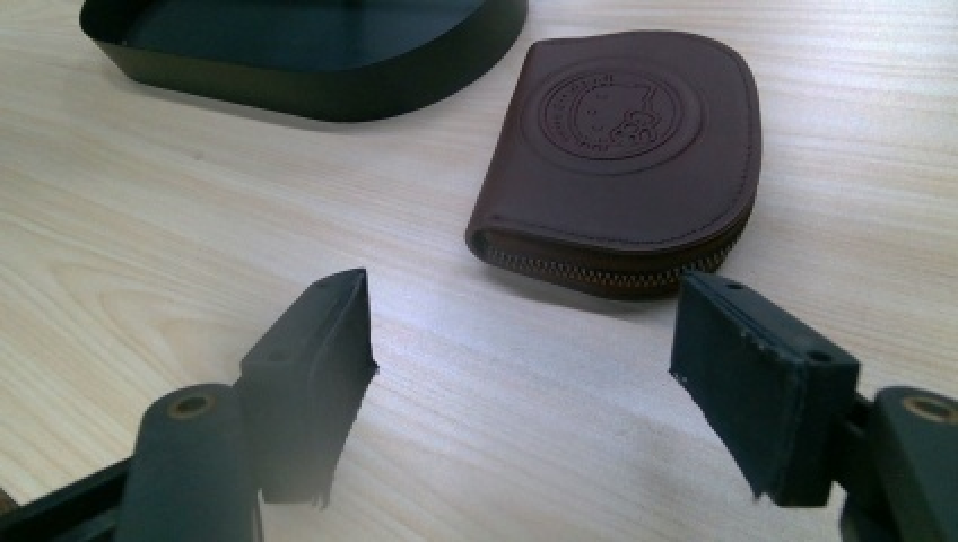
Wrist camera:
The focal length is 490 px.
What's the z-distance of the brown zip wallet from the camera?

16 centimeters

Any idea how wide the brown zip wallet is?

9 centimeters

